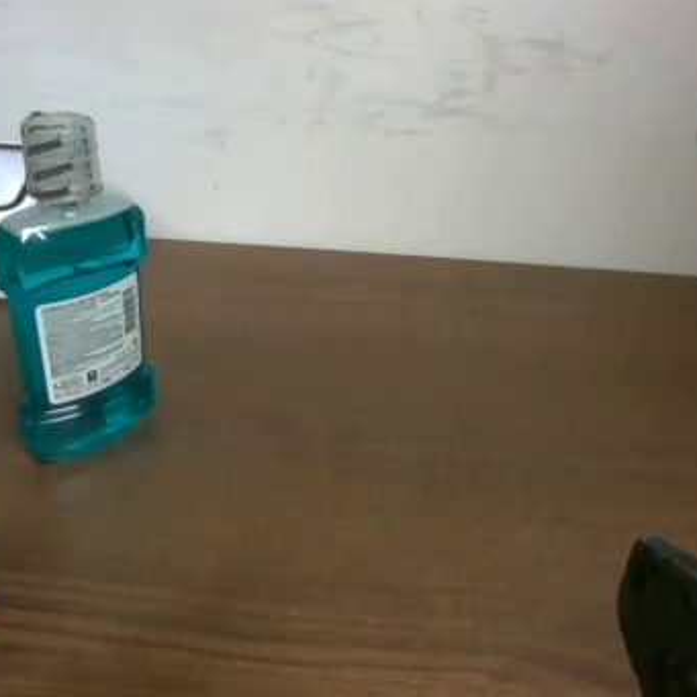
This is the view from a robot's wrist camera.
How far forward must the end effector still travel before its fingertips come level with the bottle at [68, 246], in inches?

8.7 in

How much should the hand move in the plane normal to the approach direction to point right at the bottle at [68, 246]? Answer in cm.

left 10.7 cm; down 2.2 cm

